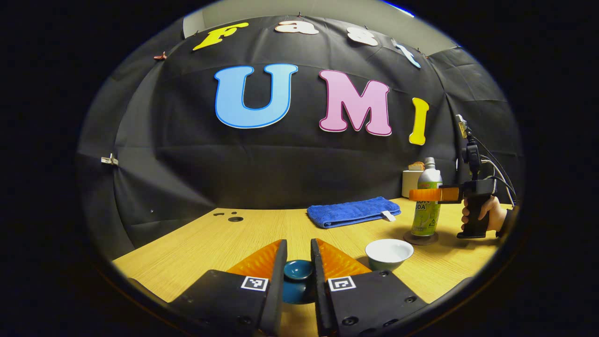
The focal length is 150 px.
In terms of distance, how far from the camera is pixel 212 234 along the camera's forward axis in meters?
0.319

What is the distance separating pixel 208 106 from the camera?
0.439 m

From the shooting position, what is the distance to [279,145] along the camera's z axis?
1.745 feet

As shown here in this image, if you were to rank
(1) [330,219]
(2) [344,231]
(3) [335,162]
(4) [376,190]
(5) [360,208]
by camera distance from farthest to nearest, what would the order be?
(4) [376,190] → (3) [335,162] → (5) [360,208] → (1) [330,219] → (2) [344,231]

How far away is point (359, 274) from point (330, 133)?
0.544m

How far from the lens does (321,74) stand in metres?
0.473

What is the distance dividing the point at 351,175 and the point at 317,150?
0.194 m

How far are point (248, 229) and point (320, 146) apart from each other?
0.412 m

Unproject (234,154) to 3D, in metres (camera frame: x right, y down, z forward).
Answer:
(-0.238, -0.074, 0.515)

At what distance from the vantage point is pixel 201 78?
397mm

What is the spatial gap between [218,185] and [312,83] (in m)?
0.590

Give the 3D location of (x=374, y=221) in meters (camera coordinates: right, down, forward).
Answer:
(0.247, 0.182, 0.418)

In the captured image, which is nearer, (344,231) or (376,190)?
(344,231)

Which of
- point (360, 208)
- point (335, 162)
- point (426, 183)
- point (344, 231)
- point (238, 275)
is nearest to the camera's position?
point (238, 275)

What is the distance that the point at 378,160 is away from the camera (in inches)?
24.12

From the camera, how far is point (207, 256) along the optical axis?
21.1 cm

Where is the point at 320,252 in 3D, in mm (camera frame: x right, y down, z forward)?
(18, 76, 107)

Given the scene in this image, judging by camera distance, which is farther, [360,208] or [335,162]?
[335,162]

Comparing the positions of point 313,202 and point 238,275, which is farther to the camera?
point 313,202

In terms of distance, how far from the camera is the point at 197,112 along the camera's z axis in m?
0.436

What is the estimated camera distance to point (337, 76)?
480 millimetres

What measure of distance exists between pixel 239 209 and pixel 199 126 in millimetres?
421

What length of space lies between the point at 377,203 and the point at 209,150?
698mm
